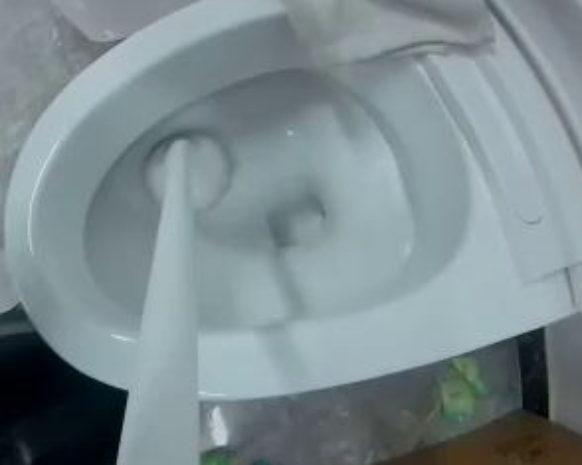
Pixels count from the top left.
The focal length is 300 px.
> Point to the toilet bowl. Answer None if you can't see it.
<44, 254>
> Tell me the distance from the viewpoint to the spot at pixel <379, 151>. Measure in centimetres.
about 39.2 centimetres
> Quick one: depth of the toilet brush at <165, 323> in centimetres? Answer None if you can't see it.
about 9.8 centimetres
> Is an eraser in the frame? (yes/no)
no
